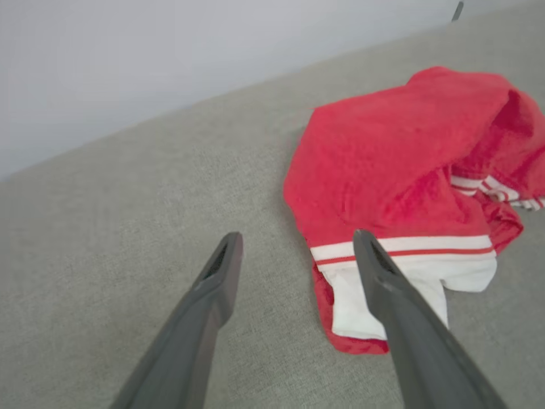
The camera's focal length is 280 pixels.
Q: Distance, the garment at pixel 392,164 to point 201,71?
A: 14.8 inches
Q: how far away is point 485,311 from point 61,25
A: 20.9 inches
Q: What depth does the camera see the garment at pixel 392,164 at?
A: 7.6 inches
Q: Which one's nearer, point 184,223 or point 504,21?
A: point 184,223
